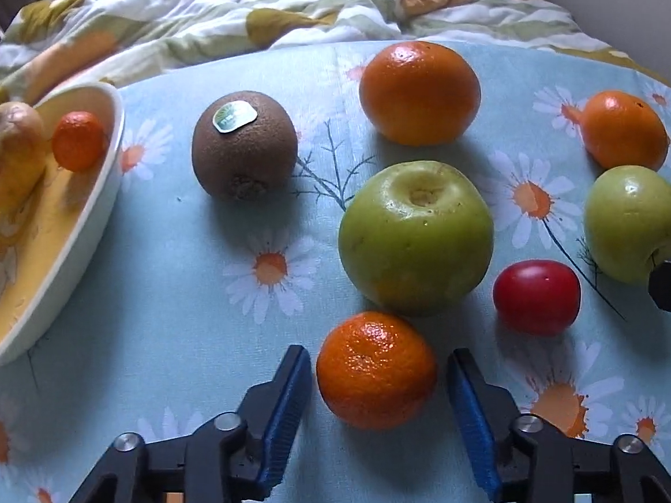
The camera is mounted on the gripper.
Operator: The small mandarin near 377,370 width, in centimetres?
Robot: 3.6 centimetres
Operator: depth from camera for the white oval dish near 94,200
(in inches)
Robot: 4.4 inches
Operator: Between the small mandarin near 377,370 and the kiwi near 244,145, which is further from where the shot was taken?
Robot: the kiwi
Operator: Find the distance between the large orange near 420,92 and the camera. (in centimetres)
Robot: 14.0 centimetres
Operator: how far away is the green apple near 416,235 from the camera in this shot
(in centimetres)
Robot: 10.1 centimetres
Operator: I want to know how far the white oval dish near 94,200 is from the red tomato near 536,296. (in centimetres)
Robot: 18.1 centimetres
